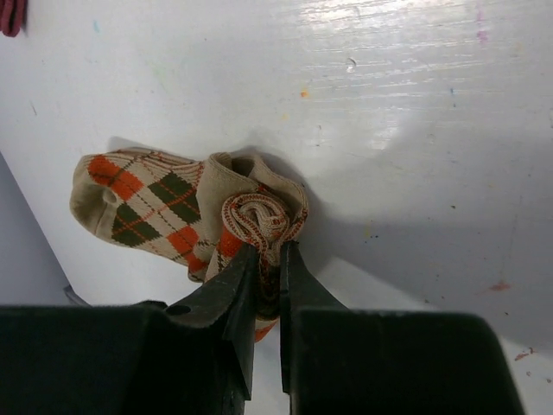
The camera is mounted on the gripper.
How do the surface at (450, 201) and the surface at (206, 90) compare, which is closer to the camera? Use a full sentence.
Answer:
Looking at the surface at (450, 201) and the surface at (206, 90), what sits nearer the lens is the surface at (450, 201).
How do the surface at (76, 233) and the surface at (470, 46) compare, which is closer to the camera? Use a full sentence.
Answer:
Looking at the surface at (76, 233) and the surface at (470, 46), what sits nearer the lens is the surface at (470, 46).
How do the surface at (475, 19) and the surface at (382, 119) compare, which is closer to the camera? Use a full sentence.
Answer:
Looking at the surface at (475, 19) and the surface at (382, 119), what sits nearer the lens is the surface at (475, 19).
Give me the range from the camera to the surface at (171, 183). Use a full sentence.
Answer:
The range from the camera to the surface at (171, 183) is 19.1 cm.
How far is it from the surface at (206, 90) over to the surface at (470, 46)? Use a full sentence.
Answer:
Between the surface at (206, 90) and the surface at (470, 46), the distance is 10.9 cm.
